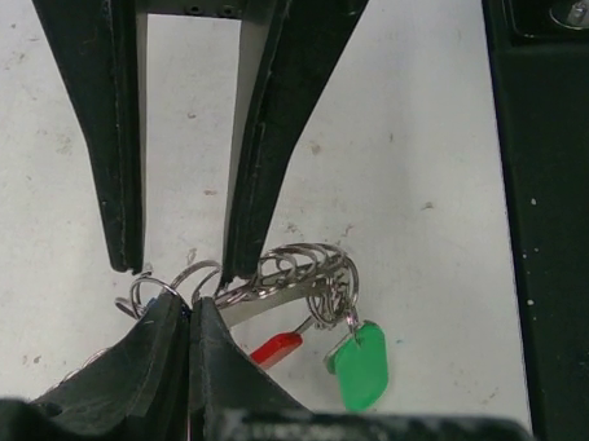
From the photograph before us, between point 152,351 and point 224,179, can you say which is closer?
point 152,351

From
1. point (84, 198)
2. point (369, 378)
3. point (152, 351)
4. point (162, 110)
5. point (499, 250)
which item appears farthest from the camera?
point (162, 110)

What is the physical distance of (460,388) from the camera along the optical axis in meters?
0.250

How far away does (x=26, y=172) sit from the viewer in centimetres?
32.6

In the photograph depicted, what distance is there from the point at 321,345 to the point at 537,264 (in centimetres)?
11.0

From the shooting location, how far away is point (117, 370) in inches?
3.42

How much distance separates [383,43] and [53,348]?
27.4 centimetres

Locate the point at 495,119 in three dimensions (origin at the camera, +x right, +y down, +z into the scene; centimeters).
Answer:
(11.1, -5.7, 33.9)

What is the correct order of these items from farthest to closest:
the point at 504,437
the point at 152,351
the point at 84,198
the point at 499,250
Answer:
the point at 84,198, the point at 499,250, the point at 152,351, the point at 504,437

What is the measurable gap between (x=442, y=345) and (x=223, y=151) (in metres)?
0.160

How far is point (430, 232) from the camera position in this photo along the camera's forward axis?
0.295m

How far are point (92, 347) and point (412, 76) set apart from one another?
0.245m

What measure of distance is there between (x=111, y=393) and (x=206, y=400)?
14 mm

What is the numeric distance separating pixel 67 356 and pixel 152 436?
0.692ft

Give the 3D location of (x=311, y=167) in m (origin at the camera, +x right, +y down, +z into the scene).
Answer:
(0.008, -0.029, 0.321)

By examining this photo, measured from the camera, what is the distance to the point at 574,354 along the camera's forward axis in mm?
258

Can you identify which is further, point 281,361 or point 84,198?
point 84,198

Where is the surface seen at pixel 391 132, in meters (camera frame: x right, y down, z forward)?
(0.054, -0.050, 0.334)

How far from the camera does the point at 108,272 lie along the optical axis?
11.23 inches

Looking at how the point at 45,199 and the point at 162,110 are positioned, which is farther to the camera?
the point at 162,110

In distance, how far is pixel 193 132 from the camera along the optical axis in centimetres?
33.9

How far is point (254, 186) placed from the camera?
137 mm

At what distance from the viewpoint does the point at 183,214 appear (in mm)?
305
